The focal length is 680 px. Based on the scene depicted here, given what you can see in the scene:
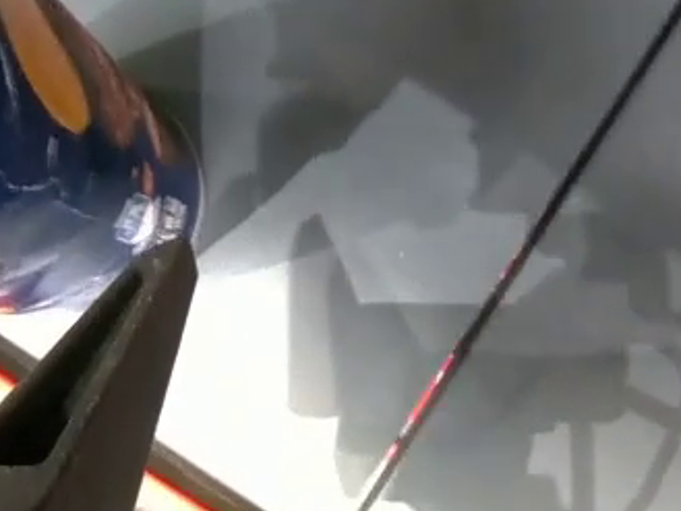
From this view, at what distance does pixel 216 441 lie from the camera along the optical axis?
19.6 centimetres

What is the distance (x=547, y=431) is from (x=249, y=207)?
0.359ft

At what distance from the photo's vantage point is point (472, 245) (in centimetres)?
19.9

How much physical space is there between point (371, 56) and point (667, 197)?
0.101 m

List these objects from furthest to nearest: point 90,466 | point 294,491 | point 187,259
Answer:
point 294,491, point 187,259, point 90,466

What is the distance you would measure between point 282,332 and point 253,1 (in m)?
0.103

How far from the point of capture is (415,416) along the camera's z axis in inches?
7.57

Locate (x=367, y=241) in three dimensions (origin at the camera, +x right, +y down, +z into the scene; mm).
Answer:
(8, -4, 202)

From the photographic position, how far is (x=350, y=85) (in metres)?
0.210

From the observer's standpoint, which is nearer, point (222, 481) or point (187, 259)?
point (187, 259)

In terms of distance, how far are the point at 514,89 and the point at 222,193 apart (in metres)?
0.094

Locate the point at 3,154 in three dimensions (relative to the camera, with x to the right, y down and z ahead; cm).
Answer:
(-4.6, -1.4, 9.8)

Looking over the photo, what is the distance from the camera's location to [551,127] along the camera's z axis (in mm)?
204

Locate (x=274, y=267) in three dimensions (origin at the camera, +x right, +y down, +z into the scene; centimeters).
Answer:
(-1.9, 0.4, 20.2)

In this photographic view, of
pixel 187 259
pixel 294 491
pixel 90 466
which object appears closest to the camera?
pixel 90 466

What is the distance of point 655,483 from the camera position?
18.4 centimetres

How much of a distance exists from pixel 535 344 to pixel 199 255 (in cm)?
10.2

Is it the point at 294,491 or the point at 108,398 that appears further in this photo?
the point at 294,491

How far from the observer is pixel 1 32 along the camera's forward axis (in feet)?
0.306

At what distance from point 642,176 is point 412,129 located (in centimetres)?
7.2

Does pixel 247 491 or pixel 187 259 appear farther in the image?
pixel 247 491

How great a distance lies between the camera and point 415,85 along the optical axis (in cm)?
20.9

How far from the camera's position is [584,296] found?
0.638ft
